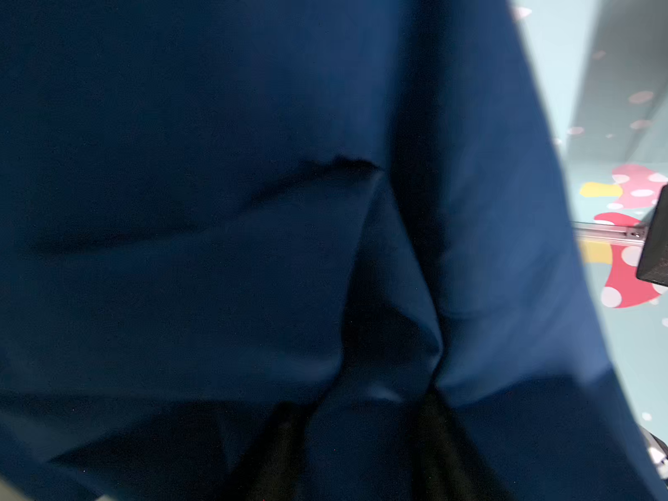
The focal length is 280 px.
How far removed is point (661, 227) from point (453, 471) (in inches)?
20.63

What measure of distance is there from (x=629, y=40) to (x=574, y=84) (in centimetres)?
6.4

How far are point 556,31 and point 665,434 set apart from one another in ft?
2.63

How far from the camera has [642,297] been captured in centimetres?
59.6

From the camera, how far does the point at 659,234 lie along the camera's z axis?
0.34 metres

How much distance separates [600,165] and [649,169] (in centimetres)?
6.9

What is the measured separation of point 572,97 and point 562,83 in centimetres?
3.1

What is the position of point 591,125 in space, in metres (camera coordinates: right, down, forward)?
(0.370, -0.169, 0.361)

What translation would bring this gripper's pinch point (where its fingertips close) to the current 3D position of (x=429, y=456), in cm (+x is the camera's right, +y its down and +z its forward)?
(1.1, -0.7, -3.6)

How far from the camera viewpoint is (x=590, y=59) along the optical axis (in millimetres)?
276

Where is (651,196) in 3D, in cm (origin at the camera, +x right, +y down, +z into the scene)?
(61.5, -9.7, 47.7)

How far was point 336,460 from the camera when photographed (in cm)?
6.7

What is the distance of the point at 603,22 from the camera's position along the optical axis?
24.0cm

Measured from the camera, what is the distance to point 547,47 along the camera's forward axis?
27.8cm

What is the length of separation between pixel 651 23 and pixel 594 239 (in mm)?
599

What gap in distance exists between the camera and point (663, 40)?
0.778 ft

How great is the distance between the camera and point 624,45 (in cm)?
25.2

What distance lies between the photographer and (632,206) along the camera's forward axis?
52.5 cm

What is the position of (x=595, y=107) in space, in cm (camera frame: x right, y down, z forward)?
(34.7, -17.8, 33.1)
